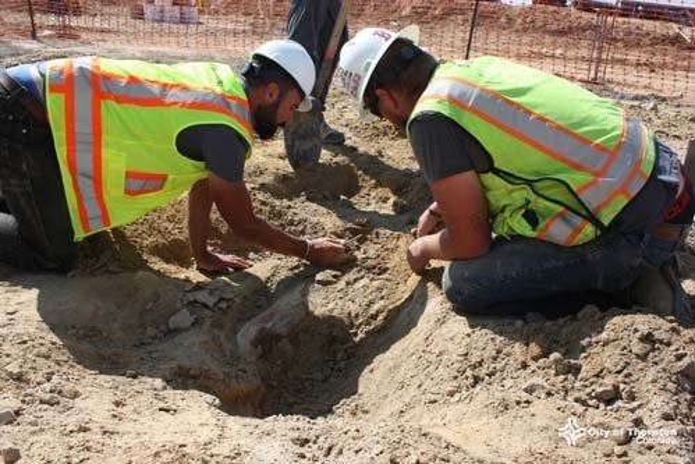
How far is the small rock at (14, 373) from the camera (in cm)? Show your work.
Edges: (4, 367), (27, 367)
Physical size ≈ 9.1 cm
Apparent size = 27 − 4 = 23 px
Focal length ≈ 850 px
Distance from the camera = focal length × physical size / apparent size = 850 × 9.1 / 23 = 336.3 cm
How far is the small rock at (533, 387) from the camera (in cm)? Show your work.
Edges: (521, 387), (548, 387)
Physical size ≈ 10.2 cm
Apparent size = 548 − 521 = 27 px
Distance from the camera = focal length × physical size / apparent size = 850 × 10.2 / 27 = 321.1 cm
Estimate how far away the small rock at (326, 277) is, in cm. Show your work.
Edges: (314, 277), (340, 277)
Physical size ≈ 13.7 cm
Apparent size = 340 − 314 = 26 px
Distance from the camera = focal length × physical size / apparent size = 850 × 13.7 / 26 = 447.9 cm
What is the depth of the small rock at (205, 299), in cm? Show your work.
Edges: (188, 293), (217, 303)
Physical size ≈ 15.4 cm
Apparent size = √((217 − 188)² + (303 − 293)²) = 31 px
Distance from the camera = focal length × physical size / apparent size = 850 × 15.4 / 31 = 422.3 cm
